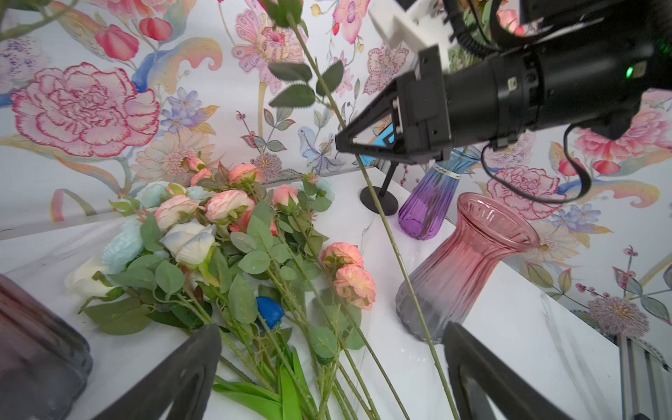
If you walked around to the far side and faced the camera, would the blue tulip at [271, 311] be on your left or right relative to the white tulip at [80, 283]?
left
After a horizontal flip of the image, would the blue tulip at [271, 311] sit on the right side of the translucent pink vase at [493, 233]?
yes
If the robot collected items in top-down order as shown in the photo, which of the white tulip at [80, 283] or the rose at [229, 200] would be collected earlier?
the rose
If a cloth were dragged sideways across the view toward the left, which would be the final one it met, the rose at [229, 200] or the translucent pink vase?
the rose
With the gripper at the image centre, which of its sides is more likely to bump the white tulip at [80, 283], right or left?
left
